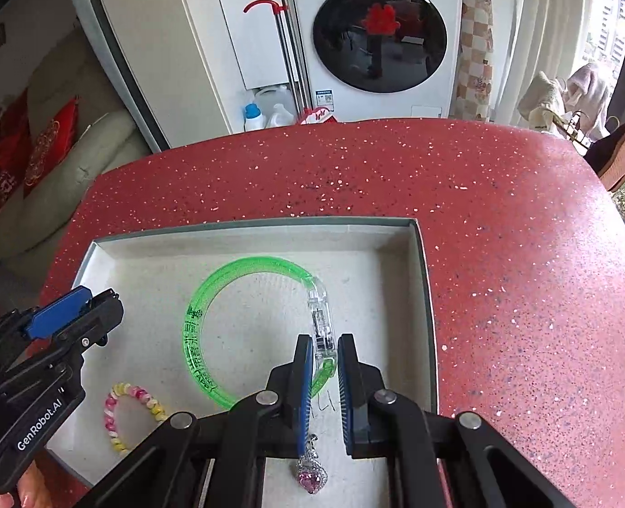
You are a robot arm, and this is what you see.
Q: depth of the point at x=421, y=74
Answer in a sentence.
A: The point at x=421, y=74 sits about 88.1 centimetres away.
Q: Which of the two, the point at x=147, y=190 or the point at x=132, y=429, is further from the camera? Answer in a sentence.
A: The more distant is the point at x=147, y=190.
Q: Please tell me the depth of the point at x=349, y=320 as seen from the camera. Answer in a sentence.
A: The camera is 17.3 centimetres from the point at x=349, y=320.
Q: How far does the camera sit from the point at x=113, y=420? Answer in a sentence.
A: It's about 14.8 centimetres away.
